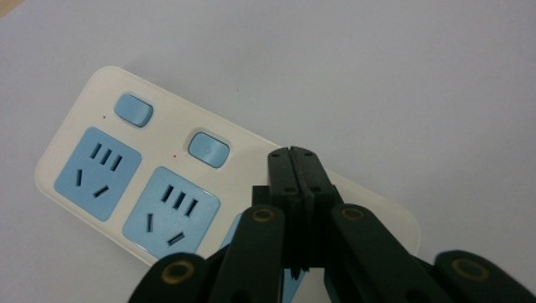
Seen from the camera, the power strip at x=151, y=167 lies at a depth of 122 millimetres.
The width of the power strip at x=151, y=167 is 69 millimetres.
